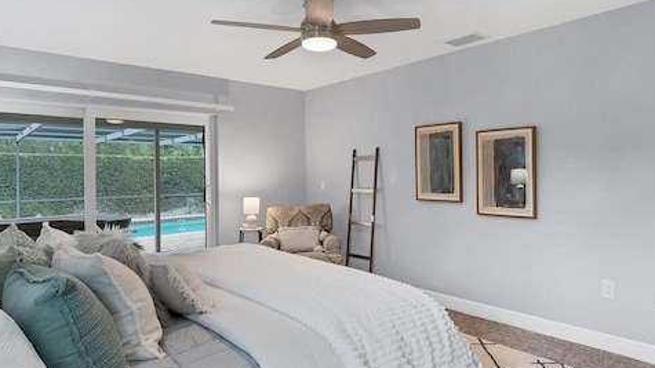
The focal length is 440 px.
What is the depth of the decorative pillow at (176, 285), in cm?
191.2
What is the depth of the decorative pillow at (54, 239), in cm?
199.1
